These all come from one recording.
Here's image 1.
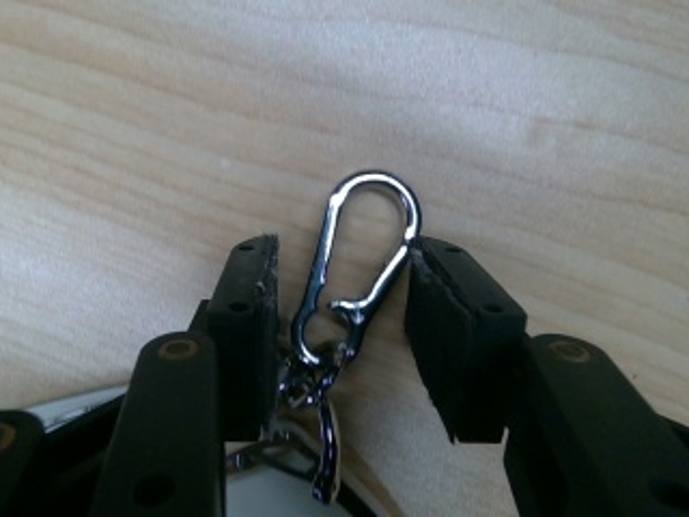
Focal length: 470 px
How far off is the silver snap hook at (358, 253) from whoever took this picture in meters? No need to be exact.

0.11 m.

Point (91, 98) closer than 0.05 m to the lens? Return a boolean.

False

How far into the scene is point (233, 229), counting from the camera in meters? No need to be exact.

0.11 m.

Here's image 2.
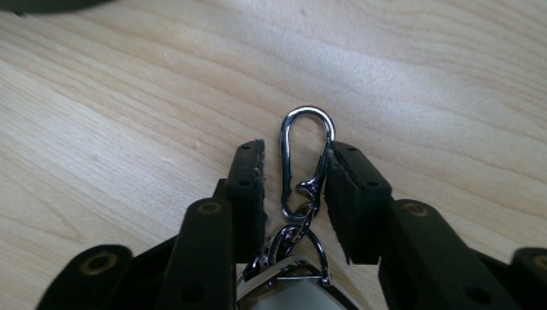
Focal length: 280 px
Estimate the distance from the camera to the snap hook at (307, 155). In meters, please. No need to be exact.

0.12 m.

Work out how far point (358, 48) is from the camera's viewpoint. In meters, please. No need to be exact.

0.11 m.

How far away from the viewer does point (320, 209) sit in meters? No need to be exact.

0.11 m.

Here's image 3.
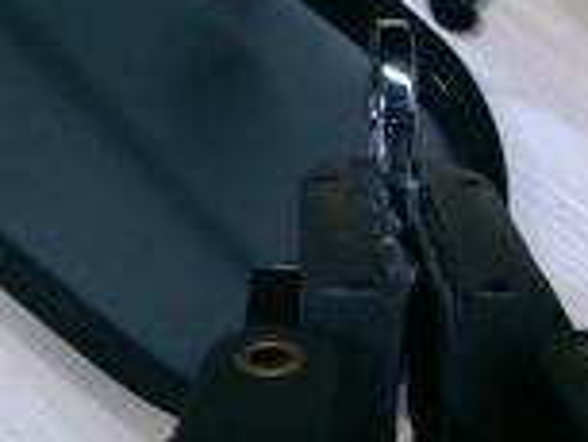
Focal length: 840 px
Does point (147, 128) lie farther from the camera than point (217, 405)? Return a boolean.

True

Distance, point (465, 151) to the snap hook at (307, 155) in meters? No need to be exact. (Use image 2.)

0.07 m.

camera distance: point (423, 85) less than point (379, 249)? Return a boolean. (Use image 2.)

False

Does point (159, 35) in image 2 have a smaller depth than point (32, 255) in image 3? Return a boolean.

True

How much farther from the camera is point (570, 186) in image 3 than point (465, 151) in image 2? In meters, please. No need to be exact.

0.18 m.

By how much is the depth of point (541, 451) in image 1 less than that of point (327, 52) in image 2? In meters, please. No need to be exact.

0.05 m.

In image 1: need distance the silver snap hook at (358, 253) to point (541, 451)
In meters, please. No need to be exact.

0.06 m.

